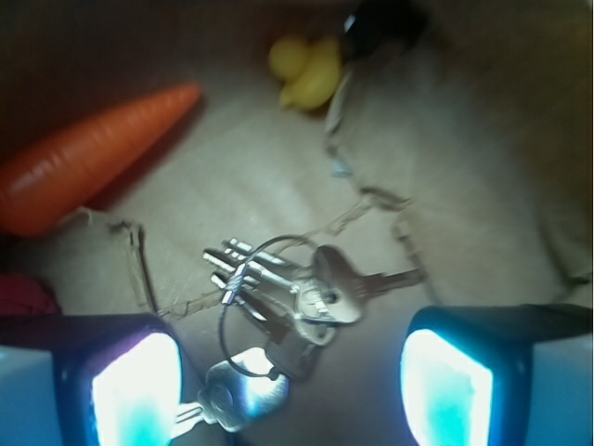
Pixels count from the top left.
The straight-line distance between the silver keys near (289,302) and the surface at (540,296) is 0.112 m.
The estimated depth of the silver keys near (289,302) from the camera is 0.123 m.
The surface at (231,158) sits 0.141 m from the camera.
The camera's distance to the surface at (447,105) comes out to 0.144 m.
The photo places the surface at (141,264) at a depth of 0.123 m.
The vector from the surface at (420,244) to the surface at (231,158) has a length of 0.094 m.
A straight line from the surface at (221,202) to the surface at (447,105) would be 0.118 m long.
